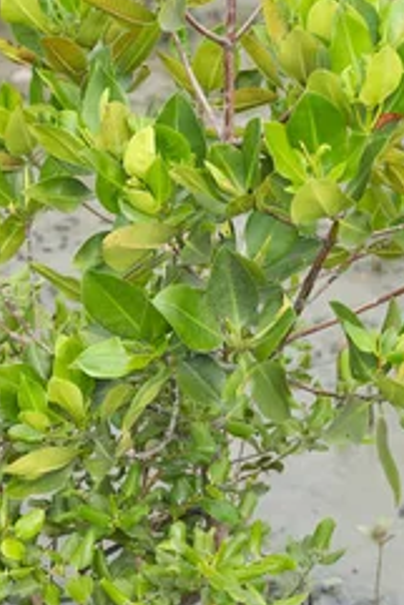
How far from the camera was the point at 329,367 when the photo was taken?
16.2ft

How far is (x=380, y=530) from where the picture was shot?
3.76 m

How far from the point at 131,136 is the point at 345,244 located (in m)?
0.32

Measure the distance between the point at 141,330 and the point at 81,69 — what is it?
0.50 metres

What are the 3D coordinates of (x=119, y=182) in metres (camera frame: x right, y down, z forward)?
(-0.11, -0.16, 2.74)

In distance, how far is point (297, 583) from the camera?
3.49 m

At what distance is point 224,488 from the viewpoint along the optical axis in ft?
10.2

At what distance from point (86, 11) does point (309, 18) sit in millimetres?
434

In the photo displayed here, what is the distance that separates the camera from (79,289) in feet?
9.72

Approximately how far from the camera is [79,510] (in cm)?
294

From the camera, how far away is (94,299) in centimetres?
275

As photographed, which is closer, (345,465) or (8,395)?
(8,395)

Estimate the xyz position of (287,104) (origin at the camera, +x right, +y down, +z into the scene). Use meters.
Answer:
(0.12, -0.28, 2.97)

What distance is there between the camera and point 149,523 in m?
3.18

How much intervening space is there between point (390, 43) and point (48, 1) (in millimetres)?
620

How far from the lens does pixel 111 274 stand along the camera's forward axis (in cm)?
275

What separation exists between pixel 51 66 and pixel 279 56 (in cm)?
44

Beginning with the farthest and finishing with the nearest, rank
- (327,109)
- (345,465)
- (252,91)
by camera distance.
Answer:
(345,465) → (252,91) → (327,109)

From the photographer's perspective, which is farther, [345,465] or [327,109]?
[345,465]

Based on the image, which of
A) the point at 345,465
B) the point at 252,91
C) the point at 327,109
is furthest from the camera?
the point at 345,465

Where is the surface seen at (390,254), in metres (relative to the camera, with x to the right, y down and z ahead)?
(0.26, -0.07, 2.91)

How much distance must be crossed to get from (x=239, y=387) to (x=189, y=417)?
0.25 meters
